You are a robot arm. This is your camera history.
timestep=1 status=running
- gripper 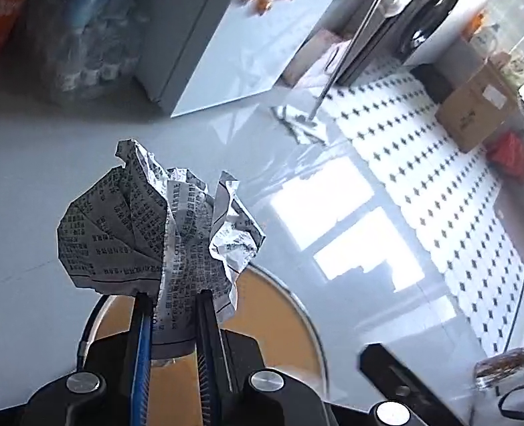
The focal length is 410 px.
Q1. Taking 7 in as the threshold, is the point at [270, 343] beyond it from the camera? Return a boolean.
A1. true

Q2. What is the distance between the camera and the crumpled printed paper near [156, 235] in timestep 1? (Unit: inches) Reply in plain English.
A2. The camera is separated from the crumpled printed paper near [156, 235] in timestep 1 by 4.2 in.

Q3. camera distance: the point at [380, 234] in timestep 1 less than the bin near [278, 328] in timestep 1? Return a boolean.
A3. false

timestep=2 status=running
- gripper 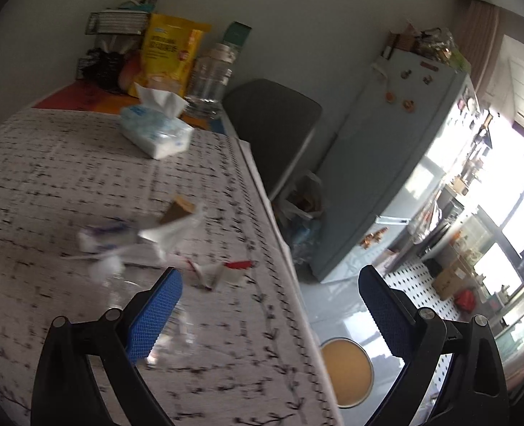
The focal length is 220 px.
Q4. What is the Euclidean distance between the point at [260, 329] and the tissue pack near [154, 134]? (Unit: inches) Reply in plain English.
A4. The distance from the point at [260, 329] to the tissue pack near [154, 134] is 13.3 in.

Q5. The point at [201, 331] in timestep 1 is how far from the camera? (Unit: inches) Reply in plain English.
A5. Relative to the camera, the point at [201, 331] in timestep 1 sits at a depth of 3.9 in.

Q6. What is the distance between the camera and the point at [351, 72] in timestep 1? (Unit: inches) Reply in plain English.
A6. The estimated depth of the point at [351, 72] in timestep 1 from the camera is 62.3 in.

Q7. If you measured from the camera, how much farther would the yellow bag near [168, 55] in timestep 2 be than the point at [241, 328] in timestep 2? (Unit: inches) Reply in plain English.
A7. The offset in depth of the yellow bag near [168, 55] in timestep 2 relative to the point at [241, 328] in timestep 2 is 11.7 in.

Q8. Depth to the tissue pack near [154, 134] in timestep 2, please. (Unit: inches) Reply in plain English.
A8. From the lens, the tissue pack near [154, 134] in timestep 2 is about 13.2 in away.

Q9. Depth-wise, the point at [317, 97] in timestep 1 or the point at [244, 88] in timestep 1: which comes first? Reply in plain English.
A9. Weighing the point at [317, 97] in timestep 1 against the point at [244, 88] in timestep 1 for camera distance, the nearer is the point at [244, 88] in timestep 1.

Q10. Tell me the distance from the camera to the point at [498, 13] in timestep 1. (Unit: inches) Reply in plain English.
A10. From where the picture was taken, the point at [498, 13] in timestep 1 is about 84.5 in away.

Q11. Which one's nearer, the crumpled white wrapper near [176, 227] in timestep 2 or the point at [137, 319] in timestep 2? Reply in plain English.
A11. Between the crumpled white wrapper near [176, 227] in timestep 2 and the point at [137, 319] in timestep 2, the one that comes first in depth is the point at [137, 319] in timestep 2.

